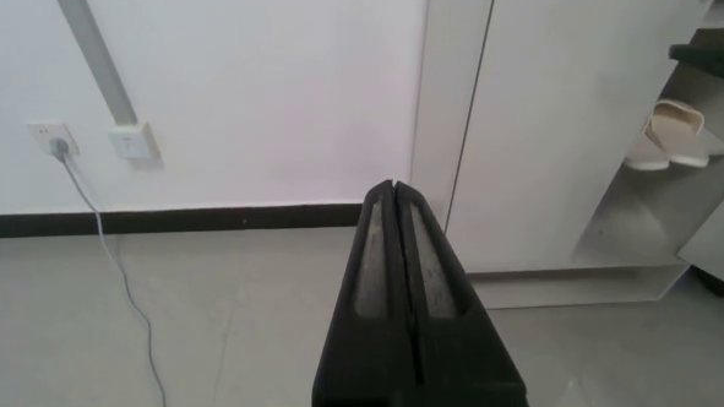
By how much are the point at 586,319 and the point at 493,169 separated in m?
0.536

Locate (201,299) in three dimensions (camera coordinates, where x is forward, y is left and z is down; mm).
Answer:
(903, 371, 221)

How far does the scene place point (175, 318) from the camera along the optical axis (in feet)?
2.857

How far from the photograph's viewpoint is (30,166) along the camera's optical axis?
873 mm

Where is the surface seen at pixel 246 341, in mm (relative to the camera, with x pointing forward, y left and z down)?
(844, 250, 296)

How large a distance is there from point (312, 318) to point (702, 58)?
776mm

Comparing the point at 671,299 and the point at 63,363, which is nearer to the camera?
the point at 63,363

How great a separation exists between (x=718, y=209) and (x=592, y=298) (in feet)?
1.042

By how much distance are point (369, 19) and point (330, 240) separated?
532 mm

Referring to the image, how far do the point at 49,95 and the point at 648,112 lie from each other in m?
1.061

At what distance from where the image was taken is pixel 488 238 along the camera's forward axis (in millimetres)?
741

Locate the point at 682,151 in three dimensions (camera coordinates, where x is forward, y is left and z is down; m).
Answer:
(0.692, -0.559, -0.091)

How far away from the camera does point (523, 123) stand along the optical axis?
0.575 m

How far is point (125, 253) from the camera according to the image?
3.206 ft

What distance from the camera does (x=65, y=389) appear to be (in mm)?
761

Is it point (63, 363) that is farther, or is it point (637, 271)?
point (637, 271)

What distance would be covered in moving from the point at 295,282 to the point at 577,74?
70.8 cm

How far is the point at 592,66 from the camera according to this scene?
527mm

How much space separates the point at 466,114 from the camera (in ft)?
1.833

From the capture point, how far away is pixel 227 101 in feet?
2.694

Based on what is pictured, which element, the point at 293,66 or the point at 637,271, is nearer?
the point at 293,66
